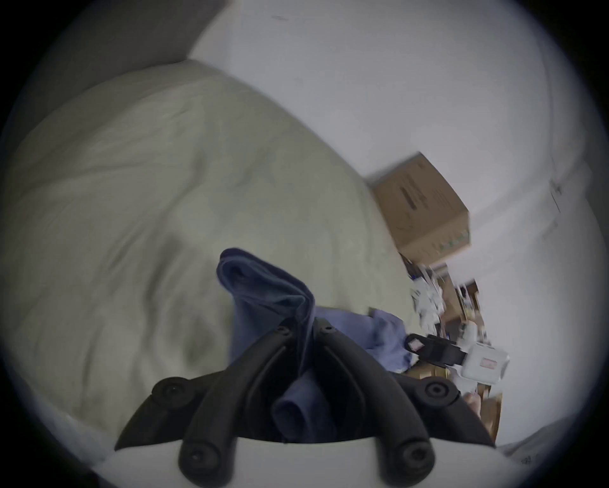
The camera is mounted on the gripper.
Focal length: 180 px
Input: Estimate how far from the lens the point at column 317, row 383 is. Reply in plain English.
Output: The camera sees the point at column 317, row 383 at a depth of 3.1 inches.
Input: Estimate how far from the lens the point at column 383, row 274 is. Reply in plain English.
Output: The camera sees the point at column 383, row 274 at a depth of 24.4 inches.
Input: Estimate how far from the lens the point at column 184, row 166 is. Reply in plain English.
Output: The camera sees the point at column 184, row 166 at a depth of 9.6 inches.
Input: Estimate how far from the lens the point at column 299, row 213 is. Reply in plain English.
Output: The camera sees the point at column 299, row 213 at a depth of 16.4 inches.
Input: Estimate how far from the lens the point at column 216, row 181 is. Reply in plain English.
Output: The camera sees the point at column 216, row 181 at a depth of 11.1 inches.
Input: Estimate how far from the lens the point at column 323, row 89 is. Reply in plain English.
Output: The camera sees the point at column 323, row 89 at a depth of 28.0 inches.
